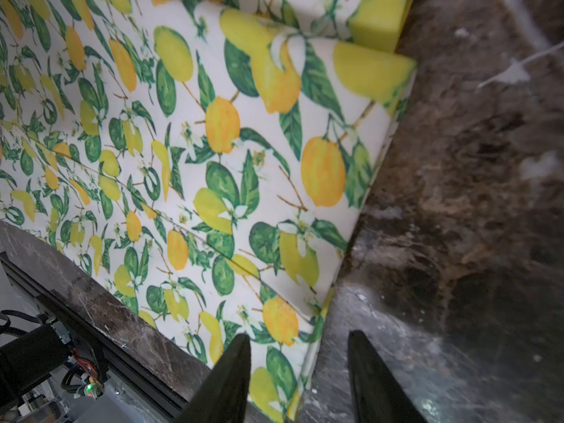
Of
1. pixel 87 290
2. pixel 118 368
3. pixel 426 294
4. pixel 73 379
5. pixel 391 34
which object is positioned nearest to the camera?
pixel 391 34

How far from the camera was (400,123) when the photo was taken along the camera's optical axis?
0.266 ft

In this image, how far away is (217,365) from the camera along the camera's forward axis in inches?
3.03

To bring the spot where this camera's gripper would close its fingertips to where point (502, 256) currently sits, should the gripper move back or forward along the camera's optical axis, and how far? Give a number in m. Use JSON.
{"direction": "back", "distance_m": 0.020}

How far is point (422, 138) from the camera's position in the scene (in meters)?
0.08

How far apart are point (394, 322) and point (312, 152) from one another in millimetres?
80

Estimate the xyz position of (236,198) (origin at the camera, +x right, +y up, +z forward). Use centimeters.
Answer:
(-2.1, 0.6, 11.6)

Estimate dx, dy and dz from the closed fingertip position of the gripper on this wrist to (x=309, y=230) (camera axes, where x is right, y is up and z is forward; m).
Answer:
(0.004, 0.043, 0.002)

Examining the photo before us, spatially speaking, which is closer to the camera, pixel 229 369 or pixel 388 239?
pixel 229 369

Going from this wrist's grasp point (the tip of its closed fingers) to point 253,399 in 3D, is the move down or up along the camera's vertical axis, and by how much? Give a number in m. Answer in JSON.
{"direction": "down", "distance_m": 0.045}

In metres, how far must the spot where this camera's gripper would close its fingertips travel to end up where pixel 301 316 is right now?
0.01

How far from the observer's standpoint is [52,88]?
19.2 cm

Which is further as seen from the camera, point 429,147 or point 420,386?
point 420,386

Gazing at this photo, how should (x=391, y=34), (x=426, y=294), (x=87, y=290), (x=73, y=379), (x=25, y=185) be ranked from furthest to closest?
(x=73, y=379) → (x=87, y=290) → (x=25, y=185) → (x=426, y=294) → (x=391, y=34)

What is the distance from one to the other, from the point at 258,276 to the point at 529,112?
0.384 feet

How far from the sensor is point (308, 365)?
0.11 m

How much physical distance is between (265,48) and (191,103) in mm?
53

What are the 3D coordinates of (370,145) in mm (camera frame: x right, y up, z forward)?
(27, 19, 70)

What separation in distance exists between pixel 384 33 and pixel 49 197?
12.69 inches

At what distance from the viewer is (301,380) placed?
11.5cm

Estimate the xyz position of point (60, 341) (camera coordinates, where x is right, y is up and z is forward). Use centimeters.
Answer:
(-32.4, -17.8, 37.3)

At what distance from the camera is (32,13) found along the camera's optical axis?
0.564 feet

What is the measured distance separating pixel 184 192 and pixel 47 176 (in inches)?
7.87

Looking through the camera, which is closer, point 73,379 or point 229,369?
point 229,369

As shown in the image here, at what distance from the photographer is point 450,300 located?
88 mm

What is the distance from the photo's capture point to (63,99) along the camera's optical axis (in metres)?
0.19

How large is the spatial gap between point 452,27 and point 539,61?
0.03 m
